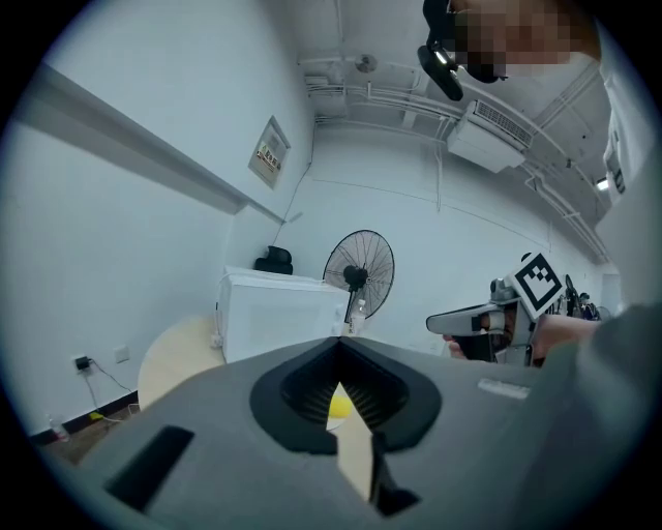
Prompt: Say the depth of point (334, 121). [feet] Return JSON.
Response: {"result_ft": 5.7}

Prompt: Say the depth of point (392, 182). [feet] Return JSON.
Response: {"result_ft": 5.8}

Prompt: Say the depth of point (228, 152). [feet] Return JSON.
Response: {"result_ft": 2.6}

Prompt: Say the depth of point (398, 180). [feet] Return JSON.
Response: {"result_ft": 5.8}

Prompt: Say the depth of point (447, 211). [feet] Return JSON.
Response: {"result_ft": 5.5}

